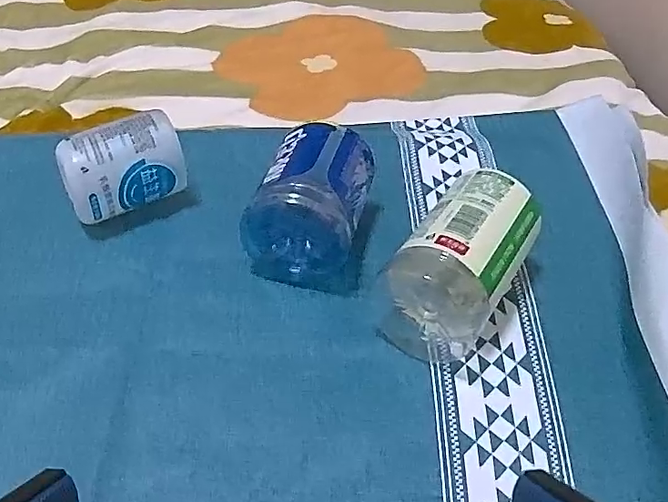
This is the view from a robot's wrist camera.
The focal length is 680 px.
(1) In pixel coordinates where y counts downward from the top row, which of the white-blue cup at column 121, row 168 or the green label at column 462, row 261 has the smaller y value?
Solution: the white-blue cup
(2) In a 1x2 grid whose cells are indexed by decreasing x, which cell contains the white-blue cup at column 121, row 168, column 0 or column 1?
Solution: column 1
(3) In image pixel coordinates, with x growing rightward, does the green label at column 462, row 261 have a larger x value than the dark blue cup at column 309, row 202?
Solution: yes
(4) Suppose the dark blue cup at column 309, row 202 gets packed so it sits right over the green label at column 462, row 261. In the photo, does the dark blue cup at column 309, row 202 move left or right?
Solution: right
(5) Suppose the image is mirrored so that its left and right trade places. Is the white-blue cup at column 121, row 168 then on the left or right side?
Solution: right
